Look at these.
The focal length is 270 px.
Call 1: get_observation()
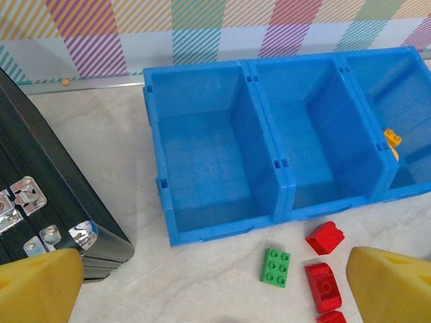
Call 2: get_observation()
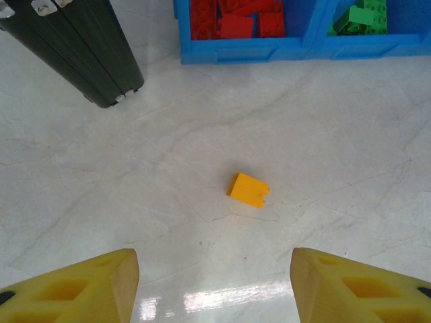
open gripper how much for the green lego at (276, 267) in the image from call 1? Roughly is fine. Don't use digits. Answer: four centimetres
